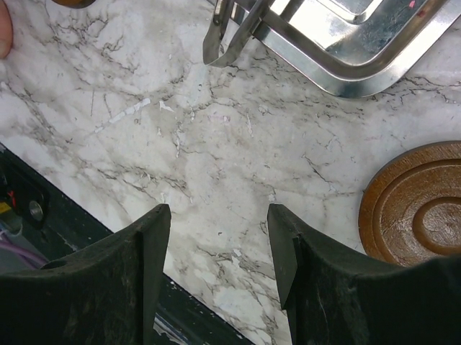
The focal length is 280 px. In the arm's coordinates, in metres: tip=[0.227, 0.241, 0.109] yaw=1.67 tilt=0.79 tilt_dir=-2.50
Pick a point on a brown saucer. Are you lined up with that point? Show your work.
Brown saucer: at (410, 206)
Going straight down, the gripper lands at: (275, 173)
Error right in the picture ≈ 0.096 m
Error up in the picture ≈ -0.012 m
Picture right, in the arm's axes = (cos(yaw), sin(yaw)) = (cos(1.67), sin(1.67)) = (-0.099, 0.995)
Picture up, in the arm's axes = (-sin(yaw), cos(yaw)) = (-0.995, -0.099)
Move = error right · picture right + error up · picture up = 0.096 · (-0.099, 0.995) + (-0.012) · (-0.995, -0.099) = (0.002, 0.097) m
Target = tip + move = (0.227, 0.241) + (0.002, 0.097) = (0.229, 0.338) m
Length of the move = √(0.002² + 0.097²) = 0.097 m
Lined up (within 0.02 m)? 0.097 ≥ 0.02, so no
